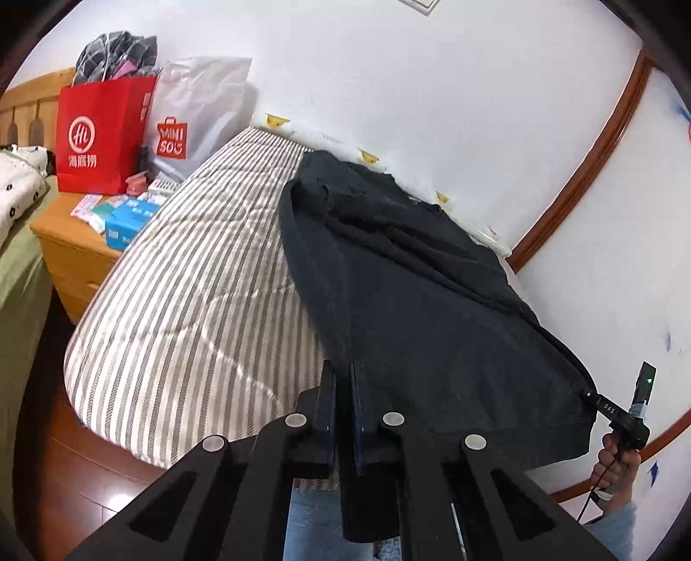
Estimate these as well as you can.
Between the point at (274, 328) and the point at (230, 427), how far is it?
Options: 0.040 m | 0.086 m
Answer:
0.086 m
distance camera the point at (258, 377)
Options: 0.167 m | 0.631 m | 0.325 m | 1.226 m
Answer:
0.167 m
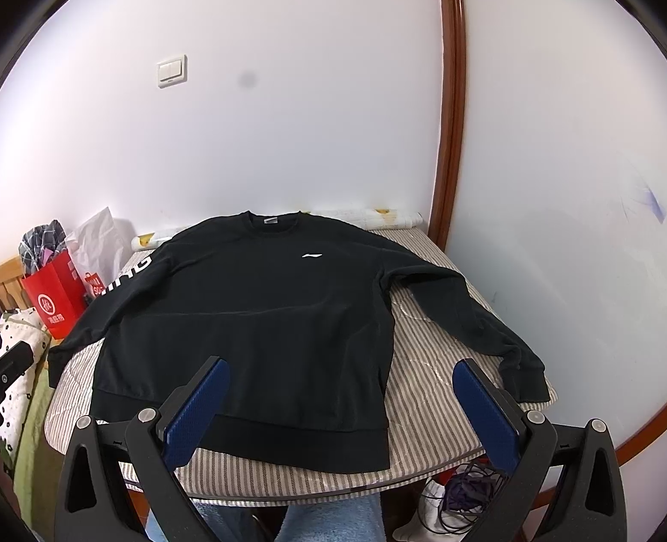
Between the point at (212, 112) and the point at (113, 298), how far is it?
Options: 0.513 m | 0.285 m
Answer:
0.513 m
distance camera the point at (113, 298)
Options: 0.988 m | 0.217 m | 0.463 m | 0.101 m
Answer:
0.463 m
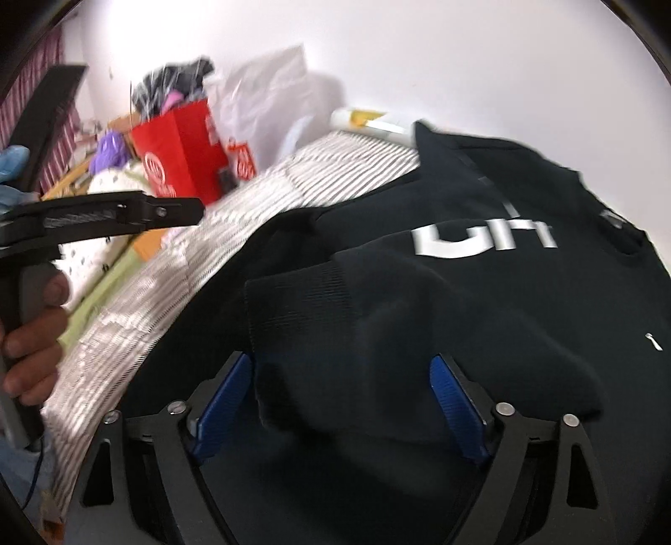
Between the point at (304, 132) and the point at (562, 235), how far is it?
Options: 0.759 m | 0.393 m
Answer:
0.393 m
distance camera the point at (475, 97)
Options: 0.691 m | 0.142 m | 0.241 m | 0.408 m
Answer:
0.241 m
